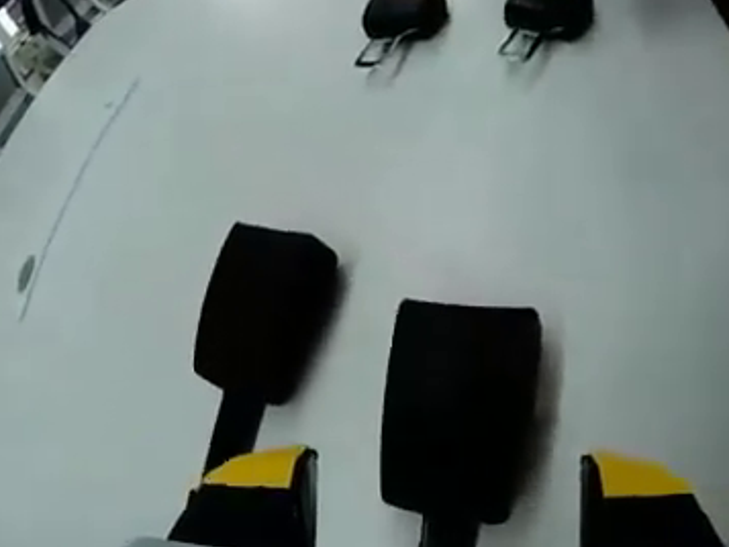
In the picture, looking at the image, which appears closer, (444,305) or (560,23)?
(444,305)

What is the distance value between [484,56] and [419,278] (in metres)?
0.144

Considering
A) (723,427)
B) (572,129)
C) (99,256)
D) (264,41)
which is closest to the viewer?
(723,427)

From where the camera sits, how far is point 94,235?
29.1 centimetres

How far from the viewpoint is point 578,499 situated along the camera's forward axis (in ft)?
0.407

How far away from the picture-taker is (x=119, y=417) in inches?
8.36

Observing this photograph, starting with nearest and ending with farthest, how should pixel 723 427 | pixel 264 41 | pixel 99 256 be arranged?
pixel 723 427
pixel 99 256
pixel 264 41

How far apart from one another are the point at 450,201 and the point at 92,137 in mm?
390

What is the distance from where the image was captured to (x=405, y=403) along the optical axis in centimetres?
13.3

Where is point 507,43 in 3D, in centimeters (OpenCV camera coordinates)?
(8.1, -13.7, 22.2)

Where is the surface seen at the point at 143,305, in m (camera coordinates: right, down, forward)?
(-0.134, 0.020, 0.238)

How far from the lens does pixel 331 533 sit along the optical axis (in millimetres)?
150

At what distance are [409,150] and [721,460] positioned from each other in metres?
0.199

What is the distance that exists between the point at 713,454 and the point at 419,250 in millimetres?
148

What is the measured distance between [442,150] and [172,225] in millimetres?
171

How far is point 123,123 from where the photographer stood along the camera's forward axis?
35.6cm

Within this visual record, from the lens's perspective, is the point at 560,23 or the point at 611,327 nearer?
the point at 611,327

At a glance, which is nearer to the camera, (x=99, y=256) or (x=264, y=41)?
(x=99, y=256)

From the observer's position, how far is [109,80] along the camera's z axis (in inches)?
17.20

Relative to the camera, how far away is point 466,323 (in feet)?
0.439

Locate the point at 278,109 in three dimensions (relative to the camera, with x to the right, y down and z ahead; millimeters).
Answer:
(-59, -105, 266)

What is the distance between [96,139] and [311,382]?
0.362 meters

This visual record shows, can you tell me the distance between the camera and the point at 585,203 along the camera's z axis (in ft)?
0.548
